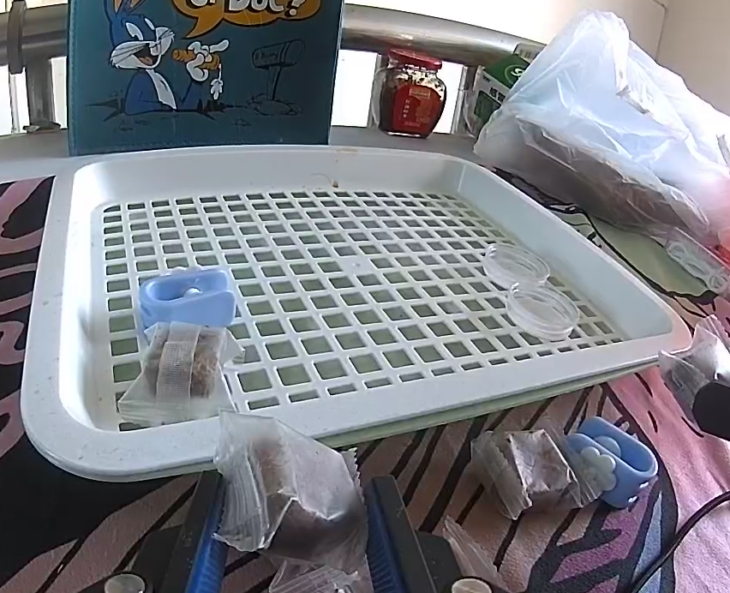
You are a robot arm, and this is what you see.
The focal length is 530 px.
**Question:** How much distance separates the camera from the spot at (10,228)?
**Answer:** 28.0 centimetres

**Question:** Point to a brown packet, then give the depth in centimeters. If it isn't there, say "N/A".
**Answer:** (298,488), 9.9 centimetres

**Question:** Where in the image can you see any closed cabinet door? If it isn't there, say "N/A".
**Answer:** N/A

